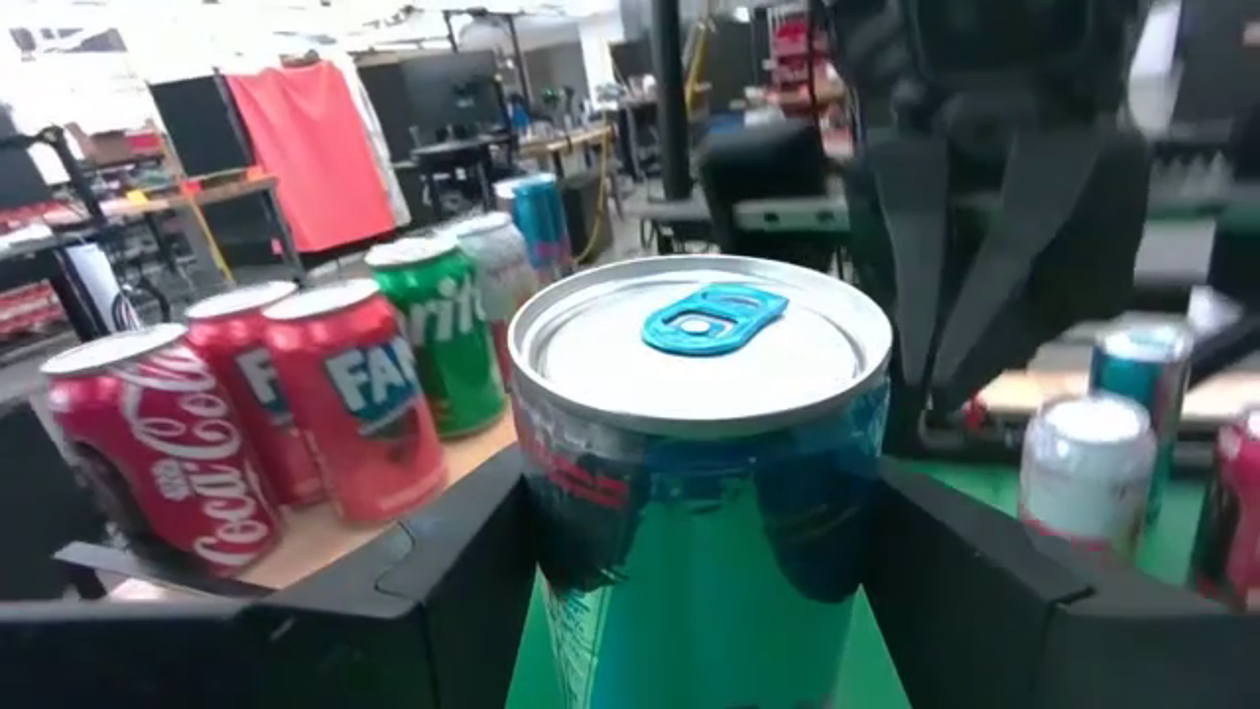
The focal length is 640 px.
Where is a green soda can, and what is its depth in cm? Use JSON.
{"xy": [422, 266], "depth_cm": 37.3}
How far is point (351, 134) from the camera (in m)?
4.832
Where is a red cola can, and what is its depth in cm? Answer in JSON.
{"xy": [225, 316], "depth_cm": 32.6}
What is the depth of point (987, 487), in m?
0.518
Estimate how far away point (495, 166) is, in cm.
418.0
